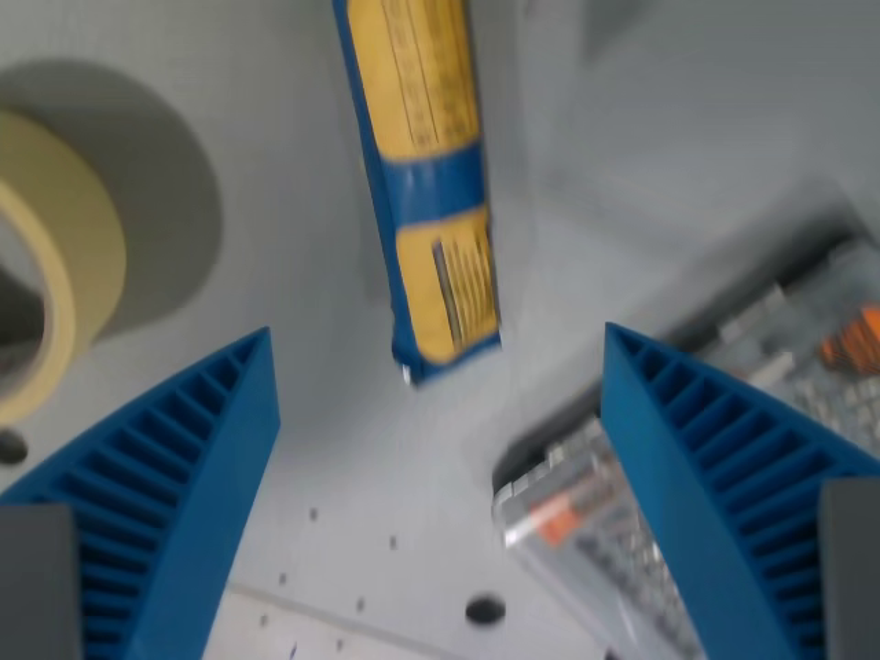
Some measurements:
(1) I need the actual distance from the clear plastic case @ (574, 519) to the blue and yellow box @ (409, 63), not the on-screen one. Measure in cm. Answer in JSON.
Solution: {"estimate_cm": 18.3}
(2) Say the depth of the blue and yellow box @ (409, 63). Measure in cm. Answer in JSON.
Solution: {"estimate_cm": 24.3}
